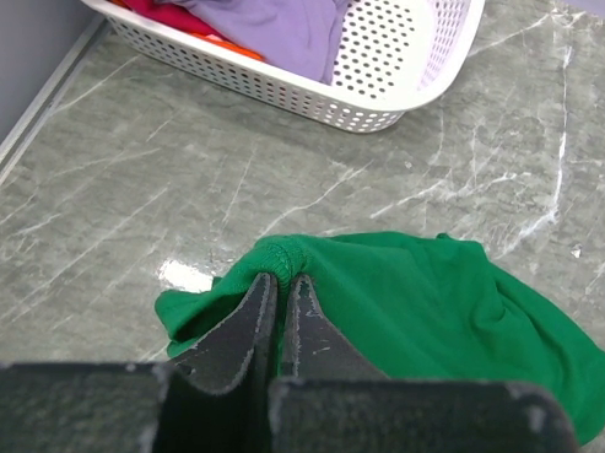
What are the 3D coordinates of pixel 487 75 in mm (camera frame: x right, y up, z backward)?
(194, 158, -498)

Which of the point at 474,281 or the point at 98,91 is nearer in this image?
the point at 474,281

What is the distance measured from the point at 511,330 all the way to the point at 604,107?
0.285 metres

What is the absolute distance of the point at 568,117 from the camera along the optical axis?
1.607 ft

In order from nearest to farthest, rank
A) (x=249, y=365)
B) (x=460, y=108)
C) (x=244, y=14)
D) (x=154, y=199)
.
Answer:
(x=249, y=365) < (x=244, y=14) < (x=154, y=199) < (x=460, y=108)

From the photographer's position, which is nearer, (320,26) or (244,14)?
(244,14)

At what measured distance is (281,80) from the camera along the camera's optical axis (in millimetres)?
376

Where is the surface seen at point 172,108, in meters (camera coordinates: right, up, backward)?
(-0.123, 0.112, -0.456)

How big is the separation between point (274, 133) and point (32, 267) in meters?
0.240

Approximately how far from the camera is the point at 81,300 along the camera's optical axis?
0.395 meters

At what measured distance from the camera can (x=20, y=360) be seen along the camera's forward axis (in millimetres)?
377

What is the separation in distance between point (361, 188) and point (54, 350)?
0.292m

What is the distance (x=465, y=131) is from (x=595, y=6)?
0.778 ft

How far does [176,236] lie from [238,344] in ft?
1.124

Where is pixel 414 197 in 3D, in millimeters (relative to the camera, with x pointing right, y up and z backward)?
(104, 27, -447)

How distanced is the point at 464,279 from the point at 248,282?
0.945ft

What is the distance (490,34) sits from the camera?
51.5 cm

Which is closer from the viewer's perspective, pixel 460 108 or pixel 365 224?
pixel 365 224

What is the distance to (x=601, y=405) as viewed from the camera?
367mm

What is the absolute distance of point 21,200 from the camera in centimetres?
41.7

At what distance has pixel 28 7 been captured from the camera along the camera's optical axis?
0.427 metres

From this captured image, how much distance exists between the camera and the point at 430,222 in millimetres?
441

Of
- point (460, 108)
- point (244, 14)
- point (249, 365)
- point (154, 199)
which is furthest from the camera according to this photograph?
point (460, 108)
